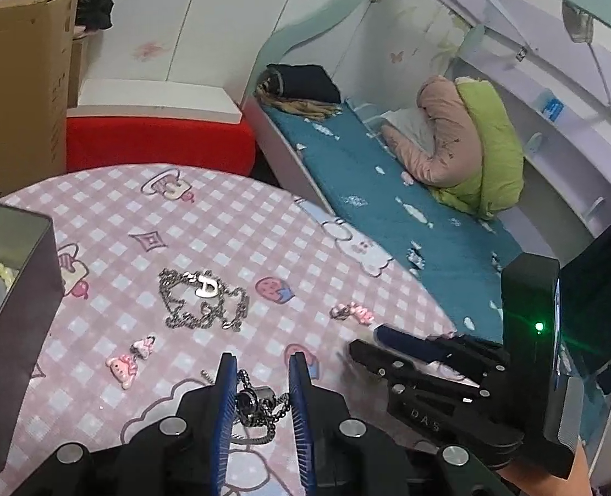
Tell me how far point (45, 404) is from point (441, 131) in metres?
1.566

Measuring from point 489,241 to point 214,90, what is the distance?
4.558 ft

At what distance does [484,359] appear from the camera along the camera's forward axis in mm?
213

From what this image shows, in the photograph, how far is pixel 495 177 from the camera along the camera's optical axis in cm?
130.6

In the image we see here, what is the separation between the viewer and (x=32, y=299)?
142 millimetres

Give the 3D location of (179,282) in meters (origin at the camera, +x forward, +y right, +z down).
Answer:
(0.245, -0.095, 0.025)

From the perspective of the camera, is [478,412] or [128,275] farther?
[128,275]

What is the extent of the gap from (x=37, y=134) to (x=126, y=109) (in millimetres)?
487

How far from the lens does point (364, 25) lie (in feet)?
4.699

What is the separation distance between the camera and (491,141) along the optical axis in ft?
4.212

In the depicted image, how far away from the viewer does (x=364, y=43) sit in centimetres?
151.6

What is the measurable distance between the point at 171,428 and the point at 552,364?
0.160 metres

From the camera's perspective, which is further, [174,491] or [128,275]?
[128,275]

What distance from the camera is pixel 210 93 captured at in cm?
133.0

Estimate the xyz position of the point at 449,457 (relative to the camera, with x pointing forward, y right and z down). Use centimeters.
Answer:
(6.3, 3.5, 4.7)

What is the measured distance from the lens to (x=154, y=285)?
234 millimetres

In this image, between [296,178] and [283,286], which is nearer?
[283,286]
